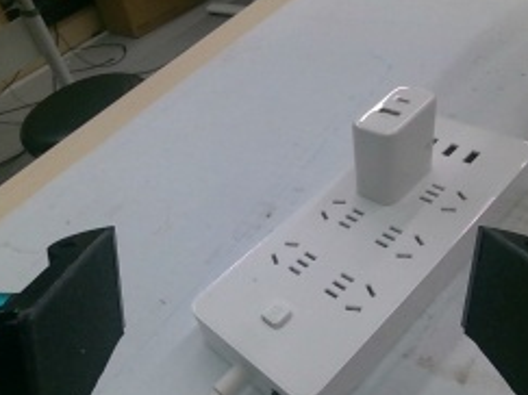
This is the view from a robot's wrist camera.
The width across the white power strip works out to 0.09 meters.
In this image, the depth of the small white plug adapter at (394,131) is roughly 0.24 meters.
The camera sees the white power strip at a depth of 0.23 meters.
